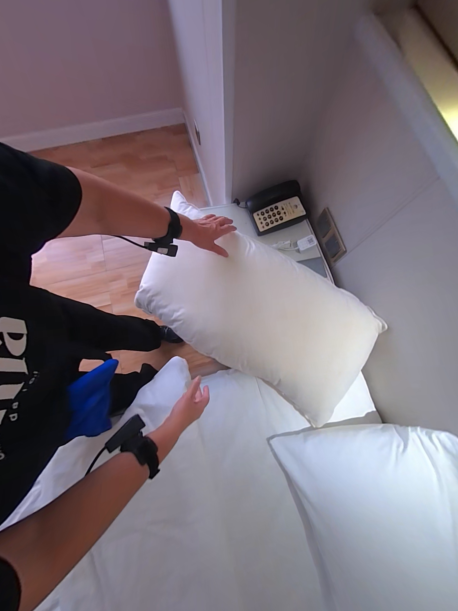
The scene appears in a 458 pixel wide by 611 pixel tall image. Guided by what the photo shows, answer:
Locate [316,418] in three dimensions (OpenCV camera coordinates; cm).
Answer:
(26.9, 34.7, 62.8)

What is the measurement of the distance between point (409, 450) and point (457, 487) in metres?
0.10

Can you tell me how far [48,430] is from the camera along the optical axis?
0.38 m

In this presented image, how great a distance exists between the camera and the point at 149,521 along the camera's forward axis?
0.59 meters

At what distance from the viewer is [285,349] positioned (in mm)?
560

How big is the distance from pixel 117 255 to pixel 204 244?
117.2 cm

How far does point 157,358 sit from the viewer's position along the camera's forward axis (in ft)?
4.18

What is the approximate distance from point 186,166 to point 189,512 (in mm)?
1921

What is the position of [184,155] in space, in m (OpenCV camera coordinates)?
(-0.335, -1.130, 1.572)

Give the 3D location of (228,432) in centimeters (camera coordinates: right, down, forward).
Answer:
(-0.3, 40.3, 65.0)

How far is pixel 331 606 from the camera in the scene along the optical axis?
602mm

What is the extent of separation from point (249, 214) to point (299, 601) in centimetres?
129.6

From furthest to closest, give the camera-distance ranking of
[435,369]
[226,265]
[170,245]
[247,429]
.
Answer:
[435,369], [247,429], [226,265], [170,245]

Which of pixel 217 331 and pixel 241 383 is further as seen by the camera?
pixel 241 383

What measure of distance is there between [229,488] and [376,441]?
43.5cm

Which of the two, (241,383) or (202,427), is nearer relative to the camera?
(202,427)

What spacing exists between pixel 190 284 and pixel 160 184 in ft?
4.44

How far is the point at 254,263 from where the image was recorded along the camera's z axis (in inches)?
23.40

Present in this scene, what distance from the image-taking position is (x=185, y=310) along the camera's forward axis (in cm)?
60.9

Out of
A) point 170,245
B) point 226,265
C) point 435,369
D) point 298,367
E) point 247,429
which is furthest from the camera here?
point 435,369

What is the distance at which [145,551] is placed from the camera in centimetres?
58.5

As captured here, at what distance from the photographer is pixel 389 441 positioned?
1.742 ft
